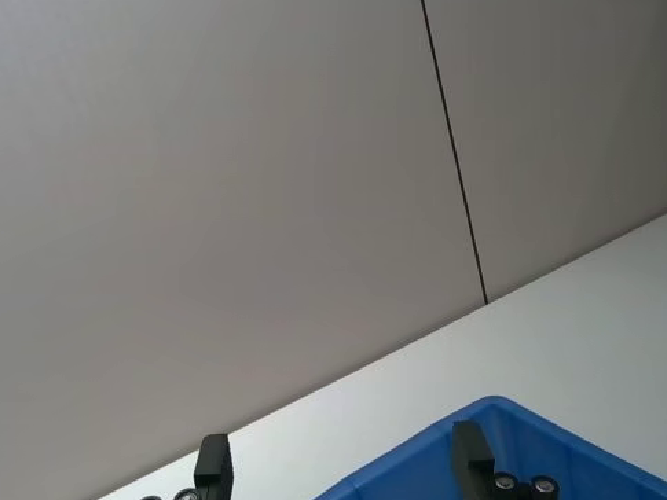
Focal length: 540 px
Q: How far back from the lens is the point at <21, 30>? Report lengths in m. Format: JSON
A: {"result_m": 0.436}
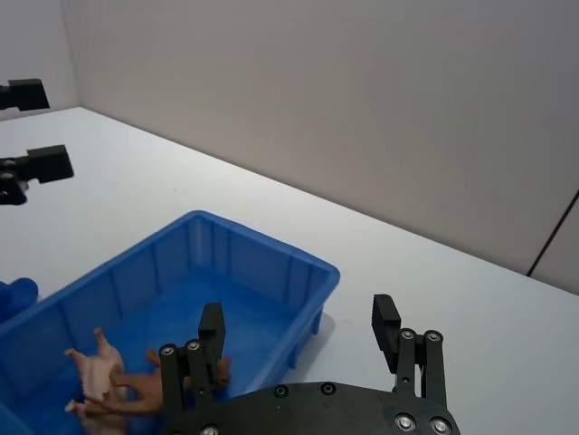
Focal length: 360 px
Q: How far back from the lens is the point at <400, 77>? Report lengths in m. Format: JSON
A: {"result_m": 0.465}
